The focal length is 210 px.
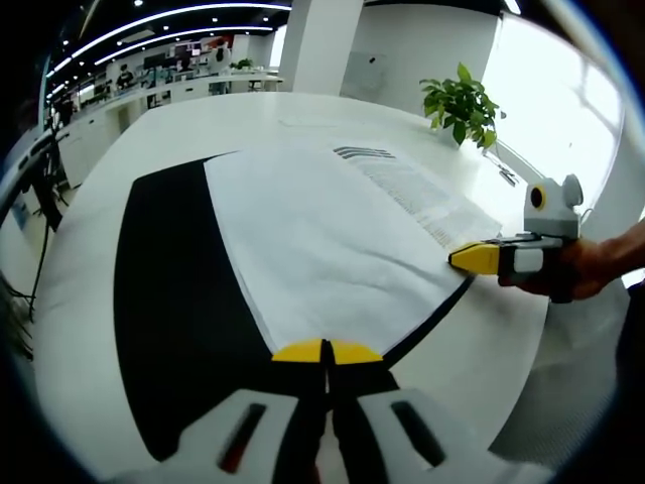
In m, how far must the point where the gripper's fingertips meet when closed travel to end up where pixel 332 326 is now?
0.014

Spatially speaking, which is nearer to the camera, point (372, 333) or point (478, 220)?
point (372, 333)

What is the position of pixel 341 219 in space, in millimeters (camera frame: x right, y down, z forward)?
(15, -22, 201)

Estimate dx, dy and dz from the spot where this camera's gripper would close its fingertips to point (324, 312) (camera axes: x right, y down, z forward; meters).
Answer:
(-0.004, -0.013, 0.020)

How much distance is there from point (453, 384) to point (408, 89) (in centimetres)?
307.9

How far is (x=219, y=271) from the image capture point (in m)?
0.142

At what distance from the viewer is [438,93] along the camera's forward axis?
62.7 centimetres

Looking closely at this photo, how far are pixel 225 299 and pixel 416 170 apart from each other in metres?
0.348

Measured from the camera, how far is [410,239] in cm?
19.8

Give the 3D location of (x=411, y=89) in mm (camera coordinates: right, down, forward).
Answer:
(1127, -1993, 2065)

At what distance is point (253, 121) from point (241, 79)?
199.4cm

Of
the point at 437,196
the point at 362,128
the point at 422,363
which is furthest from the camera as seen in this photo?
the point at 362,128

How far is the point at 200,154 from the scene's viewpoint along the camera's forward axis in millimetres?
262

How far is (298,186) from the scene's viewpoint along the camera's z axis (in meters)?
0.230

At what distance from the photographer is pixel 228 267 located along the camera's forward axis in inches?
5.76

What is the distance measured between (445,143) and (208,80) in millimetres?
2280

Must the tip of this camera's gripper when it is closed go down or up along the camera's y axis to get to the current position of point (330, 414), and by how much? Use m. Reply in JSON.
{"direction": "down", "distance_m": 0.045}

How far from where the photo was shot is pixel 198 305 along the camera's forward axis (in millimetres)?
121

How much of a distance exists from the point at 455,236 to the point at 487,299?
8.4cm

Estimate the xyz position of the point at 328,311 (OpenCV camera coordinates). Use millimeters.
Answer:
(2, 46, 136)

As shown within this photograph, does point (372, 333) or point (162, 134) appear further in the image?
point (162, 134)

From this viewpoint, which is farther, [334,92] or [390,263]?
[334,92]

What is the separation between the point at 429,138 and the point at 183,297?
0.836 meters

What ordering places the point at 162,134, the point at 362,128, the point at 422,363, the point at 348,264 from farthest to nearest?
the point at 362,128 → the point at 162,134 → the point at 348,264 → the point at 422,363

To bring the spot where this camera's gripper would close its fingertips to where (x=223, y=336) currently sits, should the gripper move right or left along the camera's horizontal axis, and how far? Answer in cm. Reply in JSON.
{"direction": "left", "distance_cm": 6.7}

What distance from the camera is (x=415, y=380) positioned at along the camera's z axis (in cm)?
11.2

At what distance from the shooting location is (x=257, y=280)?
143 millimetres
